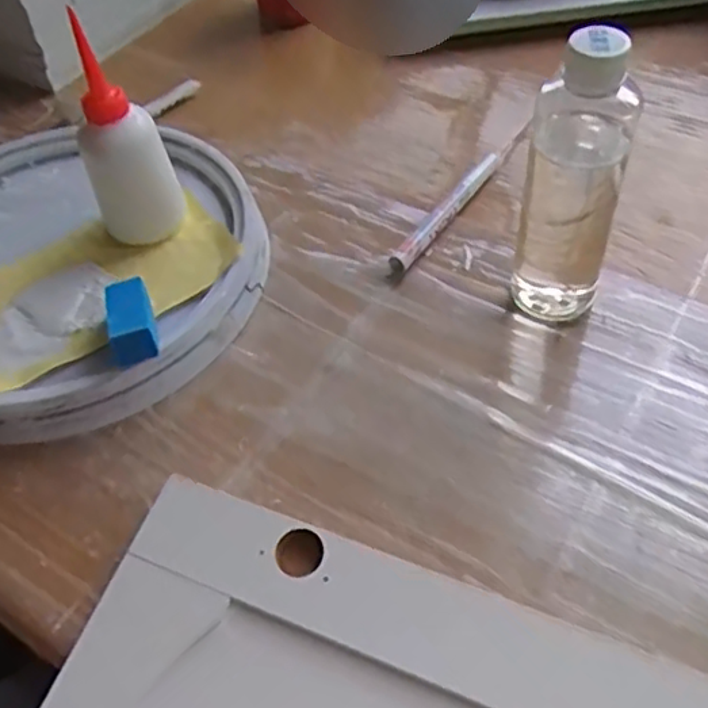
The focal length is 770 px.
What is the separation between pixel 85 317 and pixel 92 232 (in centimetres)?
6.2

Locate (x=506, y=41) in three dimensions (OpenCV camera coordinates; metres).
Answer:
(0.156, -0.319, 0.775)

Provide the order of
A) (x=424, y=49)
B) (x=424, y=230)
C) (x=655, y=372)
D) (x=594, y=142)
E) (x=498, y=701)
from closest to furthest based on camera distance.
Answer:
1. (x=498, y=701)
2. (x=594, y=142)
3. (x=655, y=372)
4. (x=424, y=230)
5. (x=424, y=49)

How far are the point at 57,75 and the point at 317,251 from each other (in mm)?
385

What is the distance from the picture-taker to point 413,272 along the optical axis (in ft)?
1.83

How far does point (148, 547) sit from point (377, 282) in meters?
0.26

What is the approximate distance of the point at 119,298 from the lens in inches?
19.48

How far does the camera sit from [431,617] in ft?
1.24

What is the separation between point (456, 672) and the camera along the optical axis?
36.6cm

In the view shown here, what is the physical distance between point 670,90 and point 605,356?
321 millimetres

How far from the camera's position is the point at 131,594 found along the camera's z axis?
405mm

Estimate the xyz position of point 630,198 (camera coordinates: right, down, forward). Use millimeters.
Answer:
(217, -122, 603)

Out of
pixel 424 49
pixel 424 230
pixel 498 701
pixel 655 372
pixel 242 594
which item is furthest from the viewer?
pixel 424 49

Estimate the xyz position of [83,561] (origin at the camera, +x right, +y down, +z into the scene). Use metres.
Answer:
(-0.156, 0.119, 0.442)

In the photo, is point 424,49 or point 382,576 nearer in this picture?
point 382,576

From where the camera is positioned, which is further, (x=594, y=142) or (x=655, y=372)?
(x=655, y=372)

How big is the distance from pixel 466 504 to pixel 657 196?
12.37 inches

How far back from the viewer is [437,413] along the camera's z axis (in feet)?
1.59

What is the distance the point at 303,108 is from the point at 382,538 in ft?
1.88

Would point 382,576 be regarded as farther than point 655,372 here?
No

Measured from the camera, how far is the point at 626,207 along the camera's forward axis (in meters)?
0.59

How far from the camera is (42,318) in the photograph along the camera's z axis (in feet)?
1.75

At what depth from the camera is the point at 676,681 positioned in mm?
357
